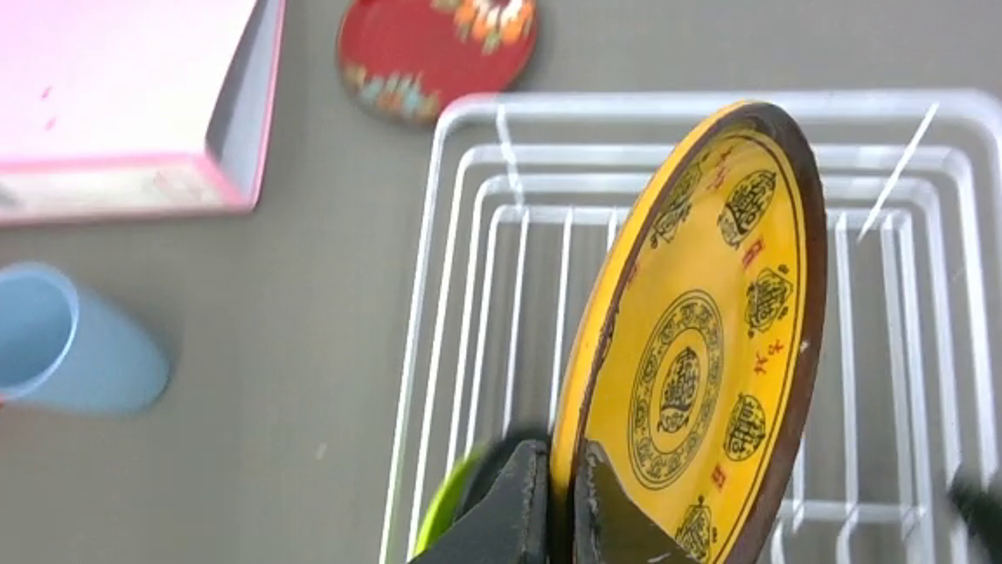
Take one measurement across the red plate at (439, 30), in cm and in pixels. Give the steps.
Physical size ~ 15.6 cm
Edges: (338, 38), (534, 38)
Size in the image = 534 - 338 = 196 px
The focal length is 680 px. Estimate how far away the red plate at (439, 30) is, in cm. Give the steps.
Depth = focal length * physical size / size in the image = 680 * 15.6 / 196 = 54.1 cm
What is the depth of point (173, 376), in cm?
48.5
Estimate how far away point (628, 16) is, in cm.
53.5
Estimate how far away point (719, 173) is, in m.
0.180
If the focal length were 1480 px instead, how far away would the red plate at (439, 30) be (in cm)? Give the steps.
Depth = focal length * physical size / size in the image = 1480 * 15.6 / 196 = 117.8 cm
